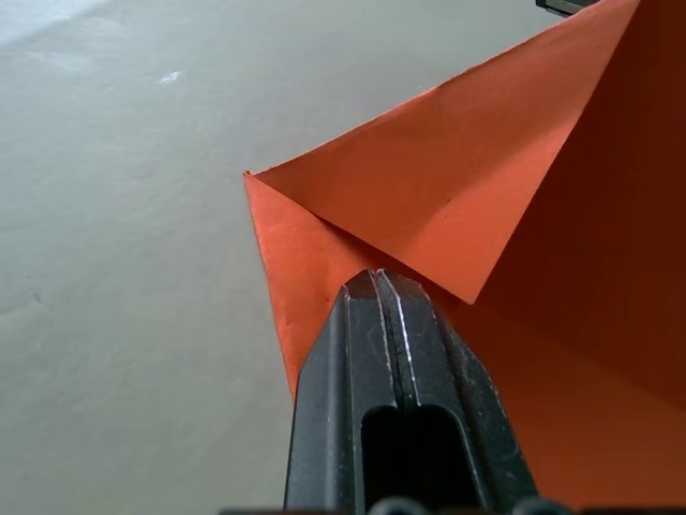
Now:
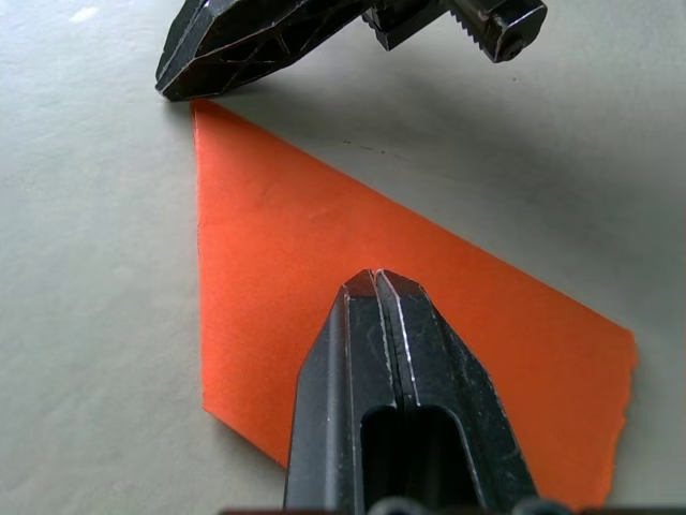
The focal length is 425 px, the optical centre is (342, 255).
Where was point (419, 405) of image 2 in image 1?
on the gripper
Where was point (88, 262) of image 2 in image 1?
[195, 364]
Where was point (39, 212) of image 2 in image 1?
[139, 301]
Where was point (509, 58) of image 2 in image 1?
moved
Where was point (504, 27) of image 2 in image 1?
moved
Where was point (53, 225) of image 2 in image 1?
[155, 318]
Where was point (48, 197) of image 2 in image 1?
[148, 284]
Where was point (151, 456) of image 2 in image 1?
out of view
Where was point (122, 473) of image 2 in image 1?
out of view
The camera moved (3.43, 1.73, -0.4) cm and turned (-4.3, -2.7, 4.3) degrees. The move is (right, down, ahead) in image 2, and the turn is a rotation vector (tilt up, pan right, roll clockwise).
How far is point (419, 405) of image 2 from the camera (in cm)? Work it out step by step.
Match in image 1: it moves with the camera, so can't triangulate
Depth ≈ 5.7 cm
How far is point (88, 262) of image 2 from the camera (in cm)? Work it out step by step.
Match in image 1: (195, 364)
Lens distortion: small
With the camera's turn undone = (195, 364) rotated by (4.3, 2.7, -4.3) degrees = (226, 339)
Shift in x = 226 - 88 = 138 px
Pixels from centre = 226 - 342 = -116 px
Depth = (focal length · move right - pixels from centre · move ahead) / shift = (425 · 3.43 - (-116) · (-0.4)) / 138 = (1457.75 - 46.4) / 138 = 1411.35 / 138 = 10.2 cm
